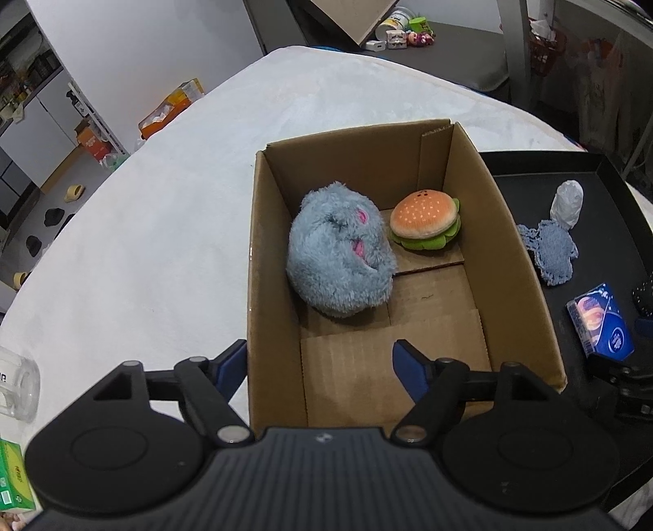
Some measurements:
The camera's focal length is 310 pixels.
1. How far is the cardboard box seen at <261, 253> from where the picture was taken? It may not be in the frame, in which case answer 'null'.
About 7 inches.
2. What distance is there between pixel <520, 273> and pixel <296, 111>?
The distance is about 15 inches.
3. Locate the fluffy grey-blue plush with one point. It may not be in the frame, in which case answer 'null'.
<338, 253>
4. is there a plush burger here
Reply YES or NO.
YES
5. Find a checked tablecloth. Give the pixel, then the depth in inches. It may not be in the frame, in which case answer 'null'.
null
